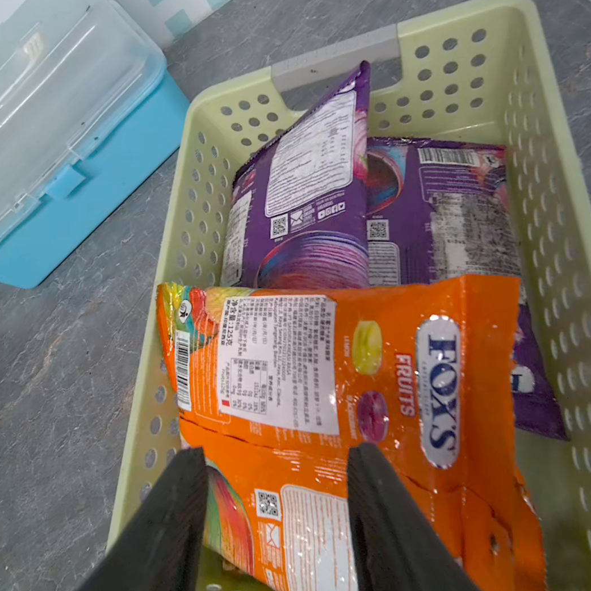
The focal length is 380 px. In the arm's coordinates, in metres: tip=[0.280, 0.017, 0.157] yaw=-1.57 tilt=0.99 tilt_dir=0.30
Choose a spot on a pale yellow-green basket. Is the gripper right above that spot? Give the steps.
Pale yellow-green basket: at (554, 179)
Where the gripper would land: (342, 473)
Error right in the image ≈ 0.100 m
Error up in the image ≈ 0.109 m
Image right, in the arm's axes = (cos(yaw), sin(yaw)) = (cos(-1.57), sin(-1.57)) = (0.001, -1.000)
Image up, in the arm's axes = (-sin(yaw), cos(yaw)) = (1.000, 0.001)
Move = error right · image right + error up · image up = 0.100 · (0.001, -1.000) + 0.109 · (1.000, 0.001) = (0.109, -0.100) m
Goal = tip + move = (0.280, 0.017) + (0.109, -0.100) = (0.389, -0.083) m
Distance to move = √(0.109² + (-0.100)²) = 0.148 m
Lined up (within 0.02 m)? 0.148 ≥ 0.02, so no
